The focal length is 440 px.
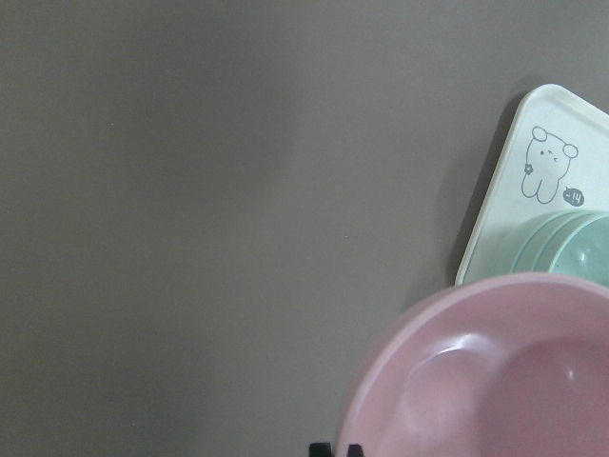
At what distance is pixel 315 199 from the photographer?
1.140ft

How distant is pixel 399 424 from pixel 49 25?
309 millimetres

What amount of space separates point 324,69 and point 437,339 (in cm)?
22.4

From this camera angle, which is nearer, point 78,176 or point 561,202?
point 78,176

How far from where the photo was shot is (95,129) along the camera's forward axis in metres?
0.29

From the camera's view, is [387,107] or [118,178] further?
[387,107]

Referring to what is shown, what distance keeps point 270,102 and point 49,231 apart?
17.6 cm

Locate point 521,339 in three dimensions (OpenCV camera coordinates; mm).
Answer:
(100, 50, 203)

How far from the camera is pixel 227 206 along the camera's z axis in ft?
1.07

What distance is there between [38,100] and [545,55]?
1.346 feet

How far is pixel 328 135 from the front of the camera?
0.34 m

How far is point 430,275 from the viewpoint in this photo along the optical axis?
0.39 meters

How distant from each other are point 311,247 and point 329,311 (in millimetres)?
57

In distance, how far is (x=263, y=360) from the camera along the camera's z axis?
13.81 inches

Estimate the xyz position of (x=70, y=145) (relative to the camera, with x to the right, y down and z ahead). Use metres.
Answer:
(-0.154, -0.057, 0.291)

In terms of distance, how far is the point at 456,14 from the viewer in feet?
1.20

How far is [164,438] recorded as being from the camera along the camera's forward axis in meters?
0.33

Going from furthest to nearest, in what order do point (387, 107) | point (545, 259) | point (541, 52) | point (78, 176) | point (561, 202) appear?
1. point (561, 202)
2. point (541, 52)
3. point (387, 107)
4. point (545, 259)
5. point (78, 176)

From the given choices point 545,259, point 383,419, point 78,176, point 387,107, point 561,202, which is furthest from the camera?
point 561,202

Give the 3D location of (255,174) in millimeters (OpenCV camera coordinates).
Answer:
(-37, -42, 331)

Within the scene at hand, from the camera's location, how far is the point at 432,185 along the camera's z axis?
1.241 feet

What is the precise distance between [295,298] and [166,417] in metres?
0.13

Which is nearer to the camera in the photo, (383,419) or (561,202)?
(383,419)
